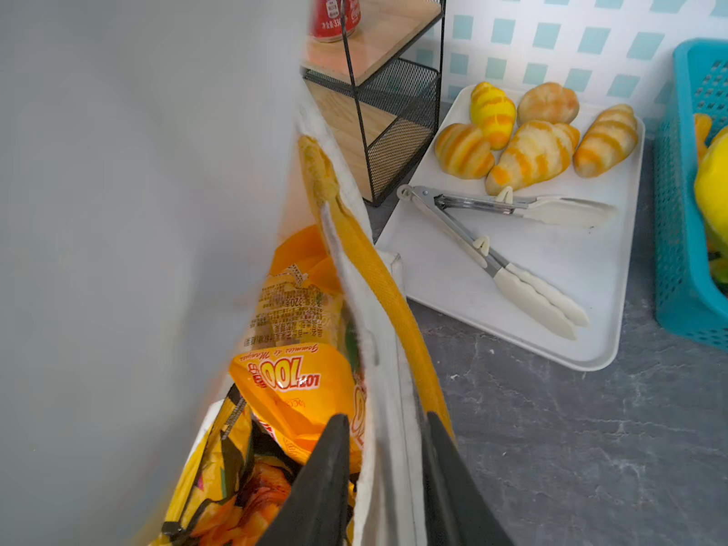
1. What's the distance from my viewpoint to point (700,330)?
I'd say 0.245 m.
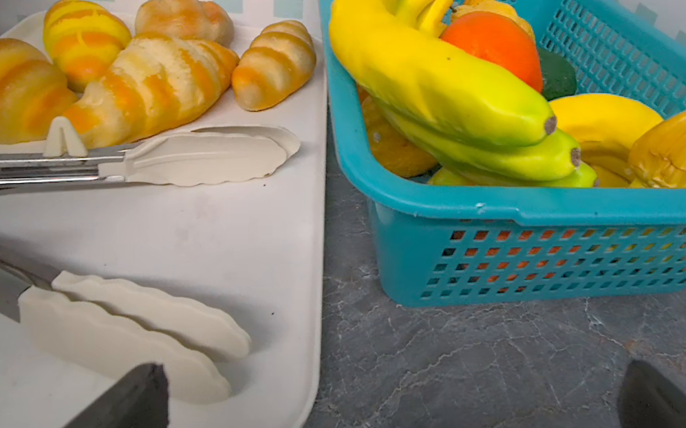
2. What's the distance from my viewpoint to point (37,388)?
I'd say 0.216 m.
